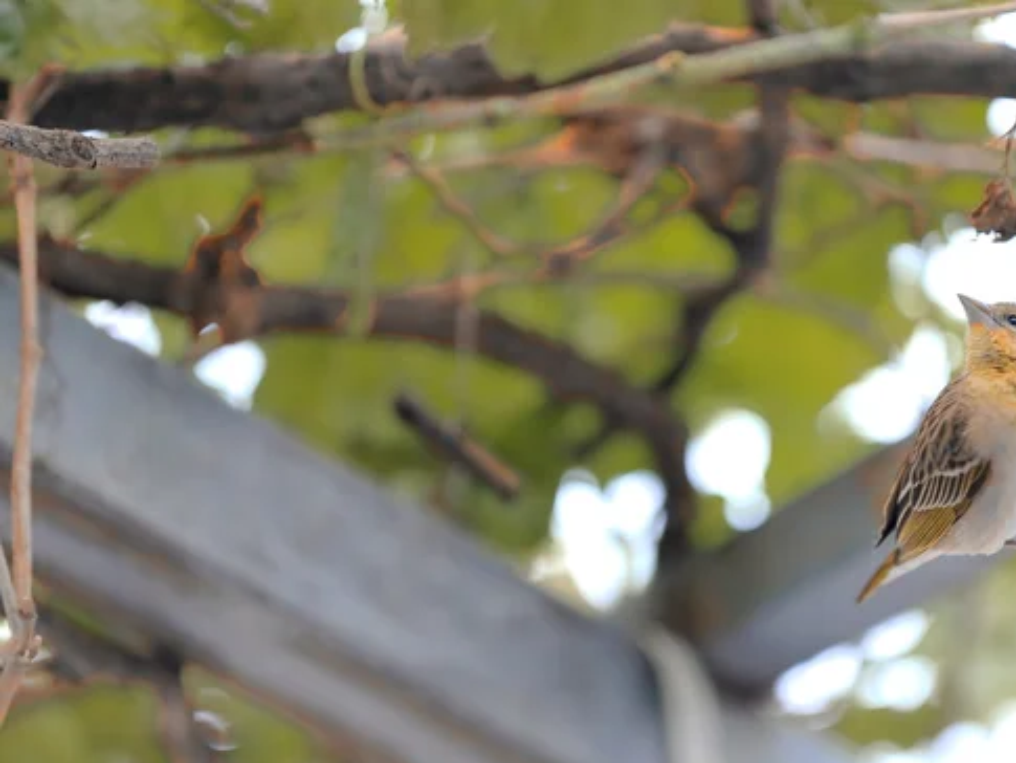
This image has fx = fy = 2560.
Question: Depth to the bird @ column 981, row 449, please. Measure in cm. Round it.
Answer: 86 cm

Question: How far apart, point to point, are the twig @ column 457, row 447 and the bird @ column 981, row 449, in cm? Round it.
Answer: 56 cm

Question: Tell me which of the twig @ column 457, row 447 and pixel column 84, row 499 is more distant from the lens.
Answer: the twig @ column 457, row 447

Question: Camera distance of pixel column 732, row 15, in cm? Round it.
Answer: 132 cm

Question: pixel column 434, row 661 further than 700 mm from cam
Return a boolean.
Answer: true

